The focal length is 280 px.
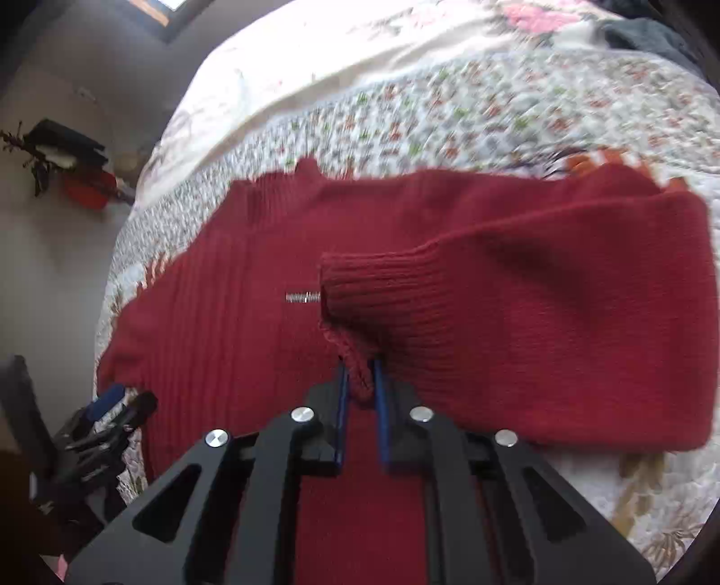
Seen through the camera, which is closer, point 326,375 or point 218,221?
point 326,375

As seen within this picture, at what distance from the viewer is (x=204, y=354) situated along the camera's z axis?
255mm

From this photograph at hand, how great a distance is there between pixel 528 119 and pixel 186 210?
0.495 meters

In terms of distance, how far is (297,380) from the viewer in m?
0.200

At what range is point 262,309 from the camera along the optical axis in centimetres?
23.4

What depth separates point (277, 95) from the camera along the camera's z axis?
357mm

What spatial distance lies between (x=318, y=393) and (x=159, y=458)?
1.215 ft

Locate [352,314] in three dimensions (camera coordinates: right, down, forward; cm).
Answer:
(-0.4, 0.7, 11.0)

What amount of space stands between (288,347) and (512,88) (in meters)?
0.298

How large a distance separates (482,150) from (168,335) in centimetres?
40.7

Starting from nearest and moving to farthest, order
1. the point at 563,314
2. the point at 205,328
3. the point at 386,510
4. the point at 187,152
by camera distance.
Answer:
the point at 563,314
the point at 386,510
the point at 205,328
the point at 187,152

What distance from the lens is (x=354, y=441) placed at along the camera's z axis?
170 millimetres

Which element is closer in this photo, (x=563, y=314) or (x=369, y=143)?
(x=563, y=314)

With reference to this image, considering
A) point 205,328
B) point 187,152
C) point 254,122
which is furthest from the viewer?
point 187,152

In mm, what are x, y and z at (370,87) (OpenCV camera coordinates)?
(10, -250, 263)

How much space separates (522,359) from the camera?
11.8 cm

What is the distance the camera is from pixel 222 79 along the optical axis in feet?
1.786

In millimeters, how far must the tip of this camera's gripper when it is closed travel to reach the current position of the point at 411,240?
102

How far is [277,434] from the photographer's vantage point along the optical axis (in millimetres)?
64

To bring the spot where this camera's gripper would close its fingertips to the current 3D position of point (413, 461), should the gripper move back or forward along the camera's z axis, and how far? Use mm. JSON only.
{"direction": "back", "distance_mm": 70}

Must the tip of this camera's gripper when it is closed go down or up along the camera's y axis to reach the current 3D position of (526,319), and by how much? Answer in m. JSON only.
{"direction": "up", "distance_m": 0.026}

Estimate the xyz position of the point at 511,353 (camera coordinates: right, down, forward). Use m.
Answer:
(0.074, 0.028, 0.120)

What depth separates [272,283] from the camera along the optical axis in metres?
0.237

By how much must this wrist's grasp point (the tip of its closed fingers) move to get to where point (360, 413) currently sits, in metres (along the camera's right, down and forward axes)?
(-0.002, 0.041, 0.045)

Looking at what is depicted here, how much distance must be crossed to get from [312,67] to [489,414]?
1.721 feet

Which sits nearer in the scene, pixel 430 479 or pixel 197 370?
pixel 430 479

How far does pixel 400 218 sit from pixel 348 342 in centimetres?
12.2
